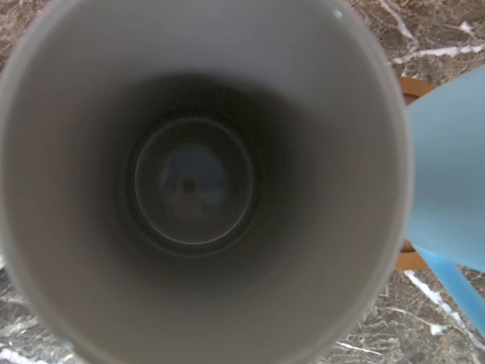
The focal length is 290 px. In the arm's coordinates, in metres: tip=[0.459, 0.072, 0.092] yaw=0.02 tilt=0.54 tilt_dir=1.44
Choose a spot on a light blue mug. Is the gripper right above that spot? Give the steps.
Light blue mug: at (478, 171)
Where the gripper would land: (214, 345)
Gap right in the picture ≈ 0.082 m
Gap up in the picture ≈ 0.052 m
Picture right, in the arm's axes = (cos(yaw), sin(yaw)) = (cos(0.02), sin(0.02)) = (1.000, 0.020)
Picture up, in the arm's axes = (-sin(yaw), cos(yaw)) = (-0.020, 1.000)
Move = gap right * picture right + gap up * picture up = 0.082 * (1.000, 0.020) + 0.052 * (-0.020, 1.000) = (0.081, 0.054) m
Goal = tip + move = (0.459, 0.072) + (0.081, 0.054) = (0.540, 0.126) m
Length of the move = sqrt(0.081^2 + 0.054^2) = 0.097 m
Lined up (within 0.02 m)? 0.097 >= 0.02, so no
